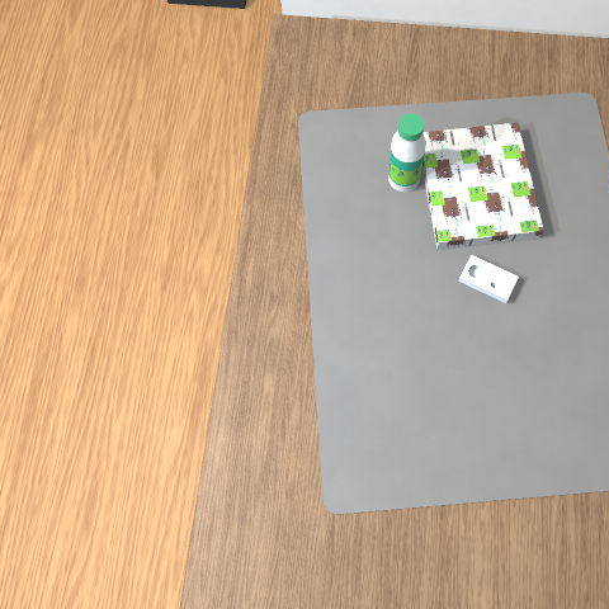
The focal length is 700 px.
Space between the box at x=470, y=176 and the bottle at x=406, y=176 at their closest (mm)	5
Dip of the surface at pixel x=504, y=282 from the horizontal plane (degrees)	0
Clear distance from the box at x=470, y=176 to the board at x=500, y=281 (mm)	18
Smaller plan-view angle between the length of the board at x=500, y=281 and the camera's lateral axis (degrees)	29
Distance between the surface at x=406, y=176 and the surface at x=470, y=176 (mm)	86
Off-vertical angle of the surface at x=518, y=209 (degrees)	90
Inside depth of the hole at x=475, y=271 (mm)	10
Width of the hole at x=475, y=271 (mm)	18
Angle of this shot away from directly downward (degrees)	20
